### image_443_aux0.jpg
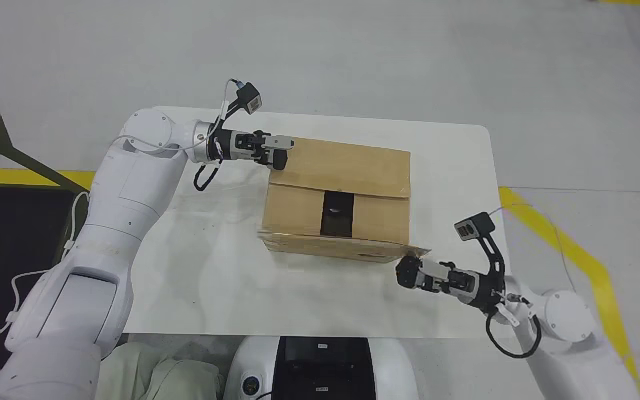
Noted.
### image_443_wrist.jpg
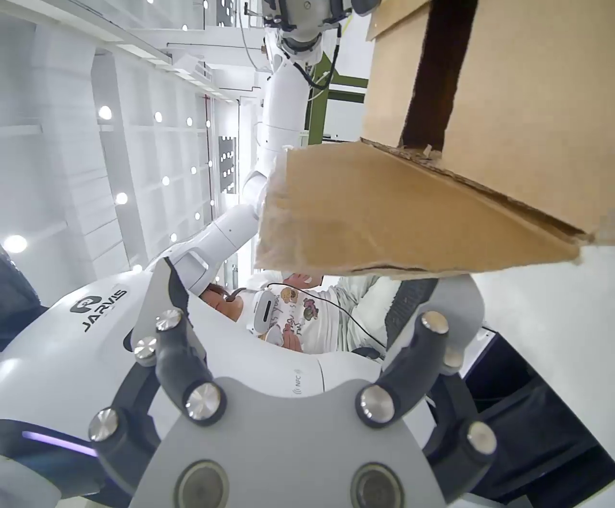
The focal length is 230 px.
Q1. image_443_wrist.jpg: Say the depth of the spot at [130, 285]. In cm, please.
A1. ~32.1 cm

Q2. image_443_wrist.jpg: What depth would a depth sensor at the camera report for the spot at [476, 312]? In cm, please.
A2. ~7.3 cm

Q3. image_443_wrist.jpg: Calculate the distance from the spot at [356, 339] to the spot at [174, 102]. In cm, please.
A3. ~738.7 cm

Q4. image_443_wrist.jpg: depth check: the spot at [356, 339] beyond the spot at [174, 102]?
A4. no

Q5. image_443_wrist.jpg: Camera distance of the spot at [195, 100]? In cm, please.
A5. ~658.2 cm

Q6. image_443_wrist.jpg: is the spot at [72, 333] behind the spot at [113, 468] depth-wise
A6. yes

